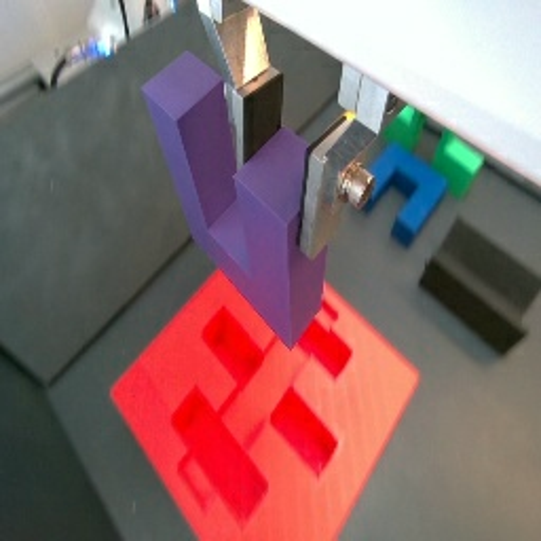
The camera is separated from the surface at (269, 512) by 29.4 cm.
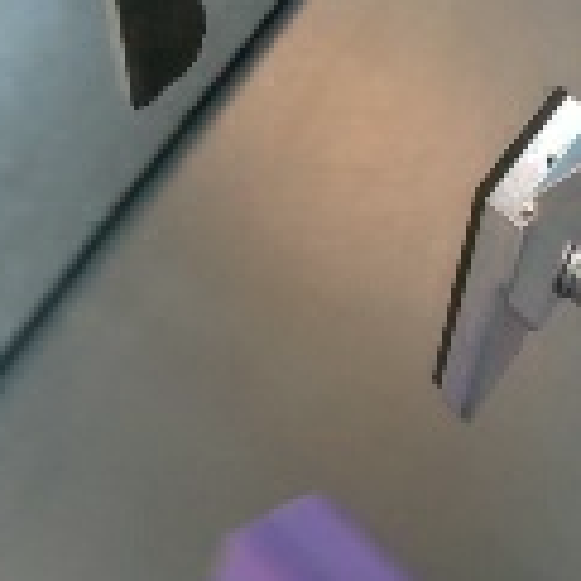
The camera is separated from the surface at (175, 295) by 29.3 cm.
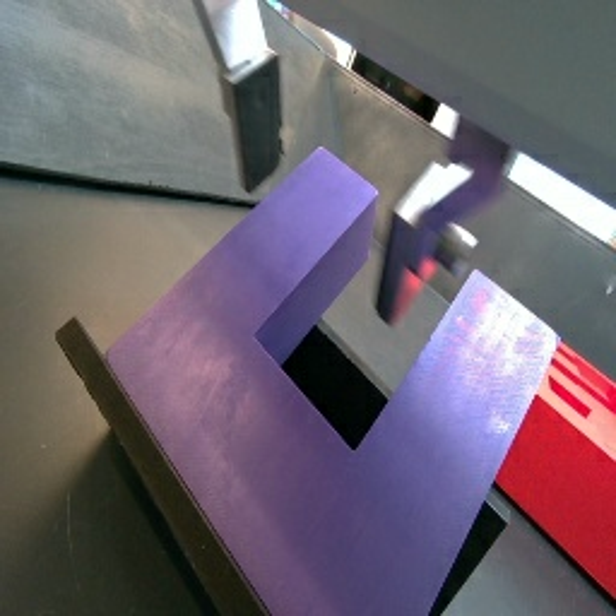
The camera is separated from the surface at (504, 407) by 13.0 cm.
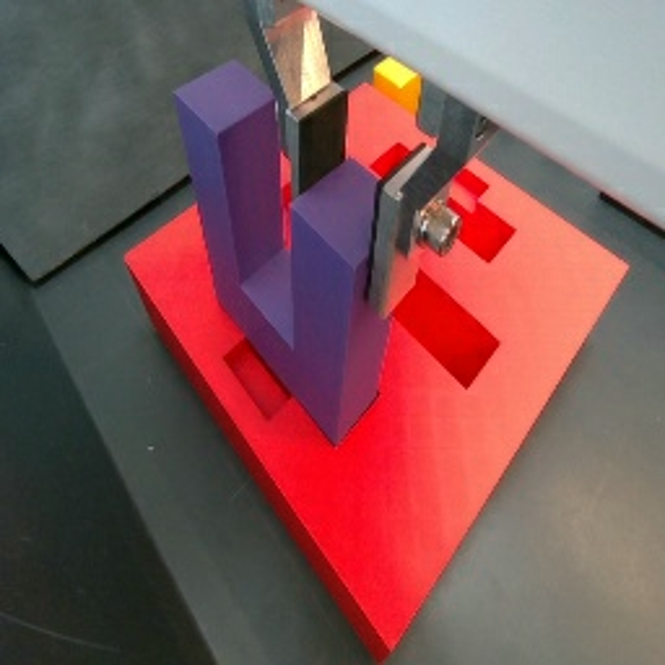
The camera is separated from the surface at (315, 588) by 22.1 cm.
